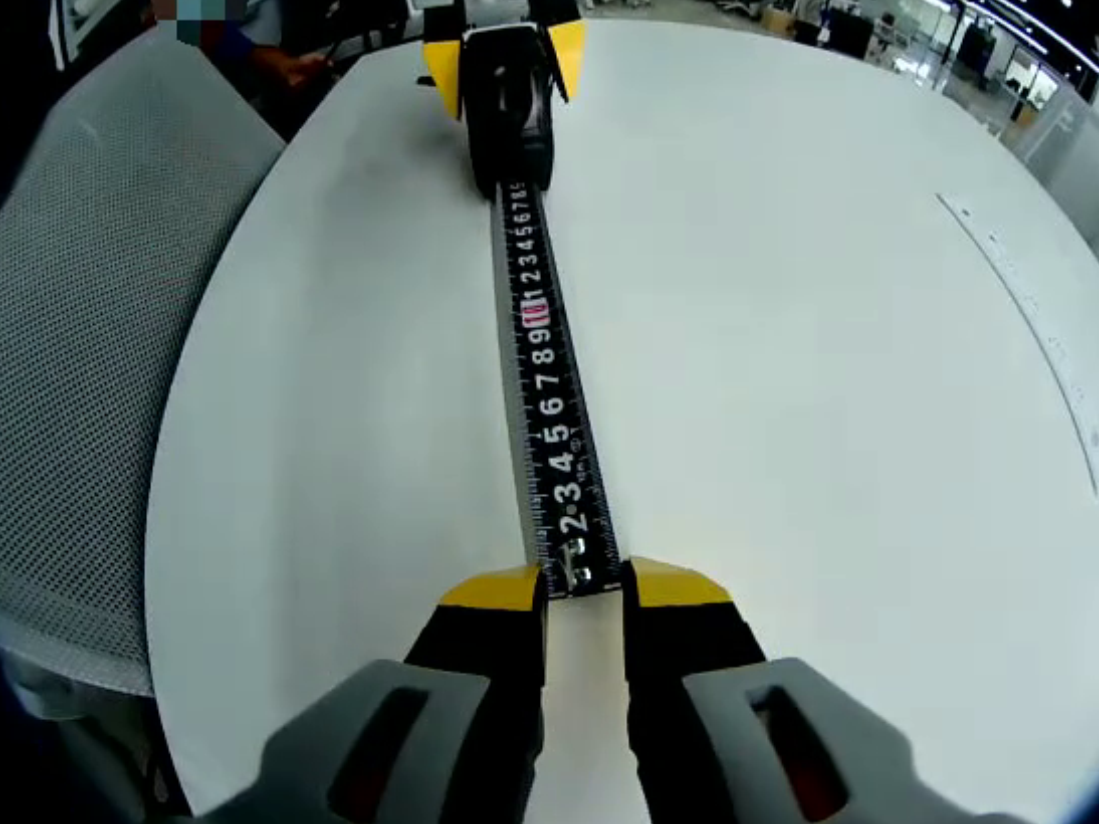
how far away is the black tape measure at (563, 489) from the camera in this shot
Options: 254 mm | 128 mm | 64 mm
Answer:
128 mm
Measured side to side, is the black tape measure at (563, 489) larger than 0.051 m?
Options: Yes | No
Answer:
No
